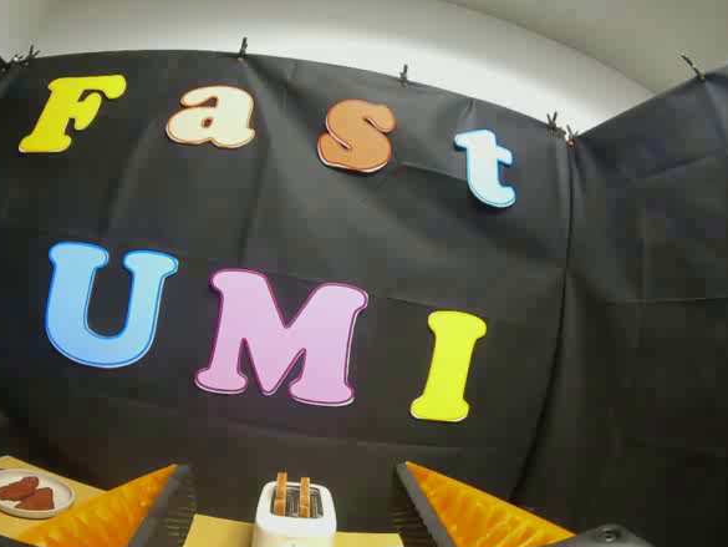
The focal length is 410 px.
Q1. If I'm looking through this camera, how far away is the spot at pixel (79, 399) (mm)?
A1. 679 mm

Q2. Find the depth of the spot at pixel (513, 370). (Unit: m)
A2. 0.942 m

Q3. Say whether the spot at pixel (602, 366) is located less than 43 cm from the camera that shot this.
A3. no

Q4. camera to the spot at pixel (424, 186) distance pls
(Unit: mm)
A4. 996 mm

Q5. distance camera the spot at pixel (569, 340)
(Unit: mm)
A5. 986 mm

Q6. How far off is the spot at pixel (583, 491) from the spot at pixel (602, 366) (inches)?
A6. 14.7 in

